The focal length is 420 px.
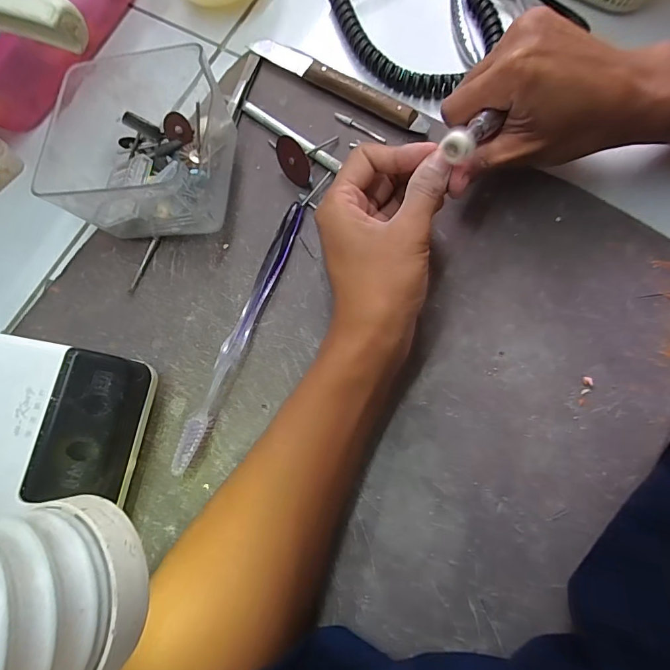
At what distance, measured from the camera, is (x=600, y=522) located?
0.246 metres

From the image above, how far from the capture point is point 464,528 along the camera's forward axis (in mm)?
249

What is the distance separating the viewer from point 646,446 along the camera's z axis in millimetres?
258

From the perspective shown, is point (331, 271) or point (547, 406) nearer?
point (331, 271)

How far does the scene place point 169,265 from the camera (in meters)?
0.290

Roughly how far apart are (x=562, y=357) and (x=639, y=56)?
0.181 m

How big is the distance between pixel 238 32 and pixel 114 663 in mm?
401

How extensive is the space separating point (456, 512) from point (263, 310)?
17.5cm

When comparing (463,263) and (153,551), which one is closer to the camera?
(153,551)

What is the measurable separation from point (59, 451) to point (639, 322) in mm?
349

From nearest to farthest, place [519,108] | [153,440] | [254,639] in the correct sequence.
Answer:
[254,639]
[519,108]
[153,440]

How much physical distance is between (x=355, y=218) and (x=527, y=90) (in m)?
0.115

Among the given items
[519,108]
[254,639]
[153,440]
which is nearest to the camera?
[254,639]

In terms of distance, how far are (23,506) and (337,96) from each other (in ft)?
1.044

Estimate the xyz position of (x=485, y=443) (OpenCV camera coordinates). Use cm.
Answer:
(9.4, 6.8, 26.0)

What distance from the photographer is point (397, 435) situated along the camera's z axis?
0.855 ft

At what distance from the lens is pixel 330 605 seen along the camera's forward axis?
0.783 feet

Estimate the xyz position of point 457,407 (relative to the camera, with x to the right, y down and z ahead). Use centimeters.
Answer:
(7.8, 4.6, 26.5)

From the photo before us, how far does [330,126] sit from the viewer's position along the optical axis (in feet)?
1.022

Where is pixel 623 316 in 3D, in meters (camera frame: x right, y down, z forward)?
(0.192, -0.012, 0.279)

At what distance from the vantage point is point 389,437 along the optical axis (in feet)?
0.854

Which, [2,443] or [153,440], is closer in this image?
[2,443]

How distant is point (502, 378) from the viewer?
0.881ft
